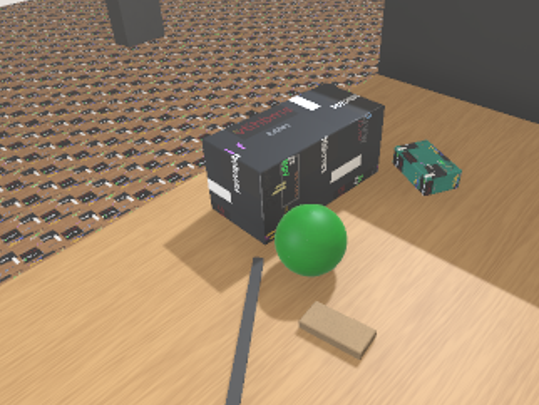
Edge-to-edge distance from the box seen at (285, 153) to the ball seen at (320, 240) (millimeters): 16
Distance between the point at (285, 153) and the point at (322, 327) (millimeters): 141
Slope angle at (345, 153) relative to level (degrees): 90
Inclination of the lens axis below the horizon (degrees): 37
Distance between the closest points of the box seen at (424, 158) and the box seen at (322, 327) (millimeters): 173
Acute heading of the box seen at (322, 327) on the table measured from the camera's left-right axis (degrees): 37
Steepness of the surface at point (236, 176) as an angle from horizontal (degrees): 90
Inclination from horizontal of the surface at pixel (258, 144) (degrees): 0
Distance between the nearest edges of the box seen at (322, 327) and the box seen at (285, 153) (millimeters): 80
